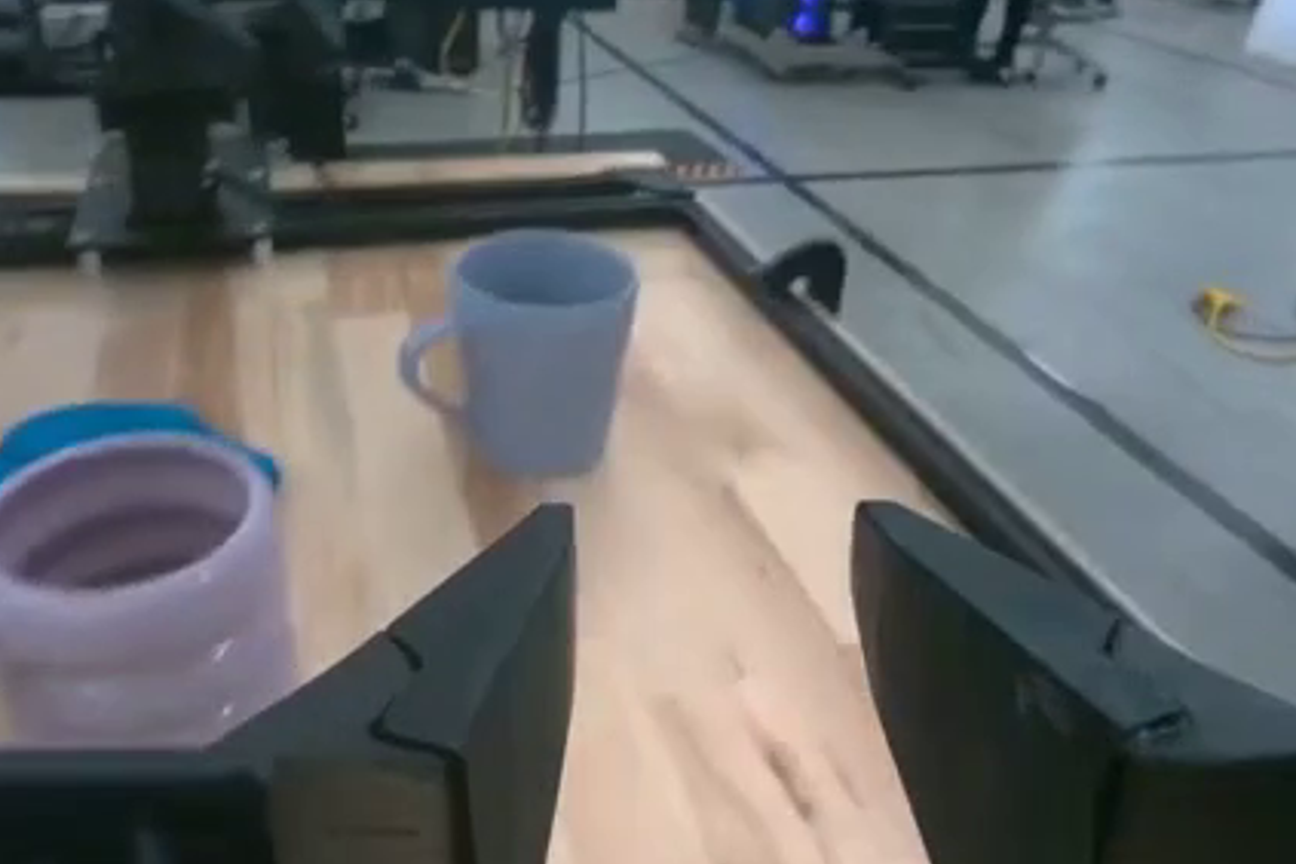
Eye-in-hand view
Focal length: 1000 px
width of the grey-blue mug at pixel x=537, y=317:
95 mm.
